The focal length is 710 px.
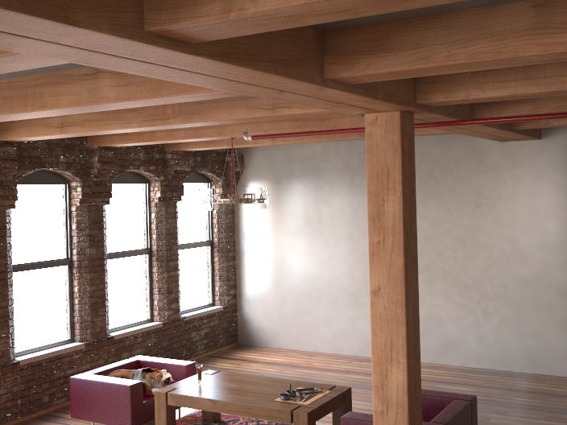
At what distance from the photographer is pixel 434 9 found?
11.5 ft

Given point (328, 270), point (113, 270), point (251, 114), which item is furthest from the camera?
point (328, 270)

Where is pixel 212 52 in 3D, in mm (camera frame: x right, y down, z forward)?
(-307, -690, 3068)

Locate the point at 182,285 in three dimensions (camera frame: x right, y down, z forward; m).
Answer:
(-1.53, 1.10, 10.89)

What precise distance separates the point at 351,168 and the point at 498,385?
3.72 meters

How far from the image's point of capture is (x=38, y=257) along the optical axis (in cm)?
862

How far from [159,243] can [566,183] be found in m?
5.60

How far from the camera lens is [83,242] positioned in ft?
29.6

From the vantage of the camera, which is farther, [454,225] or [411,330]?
[454,225]

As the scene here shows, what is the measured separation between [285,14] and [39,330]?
23.3ft

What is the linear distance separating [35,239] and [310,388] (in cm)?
384

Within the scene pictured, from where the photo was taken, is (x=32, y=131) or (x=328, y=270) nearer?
(x=32, y=131)

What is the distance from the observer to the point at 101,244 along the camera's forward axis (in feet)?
30.3

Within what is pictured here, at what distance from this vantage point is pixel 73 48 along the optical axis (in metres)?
2.78

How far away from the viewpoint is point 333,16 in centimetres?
252

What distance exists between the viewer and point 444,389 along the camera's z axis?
8.80 metres

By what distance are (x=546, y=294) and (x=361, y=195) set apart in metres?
2.94

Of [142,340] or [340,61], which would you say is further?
[142,340]

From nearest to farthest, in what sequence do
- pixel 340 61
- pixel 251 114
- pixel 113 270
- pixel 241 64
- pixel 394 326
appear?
pixel 241 64, pixel 340 61, pixel 394 326, pixel 251 114, pixel 113 270

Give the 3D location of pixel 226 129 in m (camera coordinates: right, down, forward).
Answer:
(-0.63, -0.92, 7.87)

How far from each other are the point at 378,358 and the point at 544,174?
4.91 metres

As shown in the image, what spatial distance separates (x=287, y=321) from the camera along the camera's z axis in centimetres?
1134

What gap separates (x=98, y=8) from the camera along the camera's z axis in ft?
8.21
